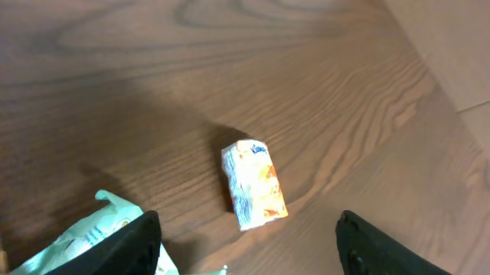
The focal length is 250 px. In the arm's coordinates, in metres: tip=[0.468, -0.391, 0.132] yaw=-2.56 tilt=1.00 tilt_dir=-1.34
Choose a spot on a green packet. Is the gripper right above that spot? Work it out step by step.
Green packet: at (96, 226)
Going straight down, the gripper lands at: (167, 241)
Offset right in the picture ~ -0.052 m
Offset up in the picture ~ 0.005 m
Picture right, in the arm's axes = (cos(yaw), sin(yaw)) = (cos(-2.56), sin(-2.56)) = (-0.836, -0.549)
Picture up, in the arm's axes = (-sin(yaw), cos(yaw)) = (0.549, -0.836)
Move = offset right * picture right + offset up * picture up = -0.052 * (-0.836, -0.549) + 0.005 * (0.549, -0.836) = (0.046, 0.024) m
Goal = tip + move = (0.468, -0.391) + (0.046, 0.024) = (0.514, -0.367) m
Distance to move = sqrt(0.046**2 + 0.024**2) = 0.052 m
Lined up (within 0.02 m)? 0.052 >= 0.02, so no
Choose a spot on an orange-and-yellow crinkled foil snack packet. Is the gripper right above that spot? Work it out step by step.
Orange-and-yellow crinkled foil snack packet: at (259, 205)
Going straight down, the gripper lands at: (167, 241)
Offset right in the picture ~ 0.064 m
Offset up in the picture ~ 0.030 m
Picture right, in the arm's axes = (cos(yaw), sin(yaw)) = (cos(-2.56), sin(-2.56)) = (-0.836, -0.549)
Picture up, in the arm's axes = (-sin(yaw), cos(yaw)) = (0.549, -0.836)
Move = offset right * picture right + offset up * picture up = 0.064 * (-0.836, -0.549) + 0.030 * (0.549, -0.836) = (-0.037, -0.060) m
Goal = tip + move = (0.468, -0.391) + (-0.037, -0.060) = (0.431, -0.451) m
Distance to move = sqrt((-0.037)**2 + (-0.060)**2) = 0.070 m
Lined up (within 0.02 m)? 0.070 >= 0.02, so no
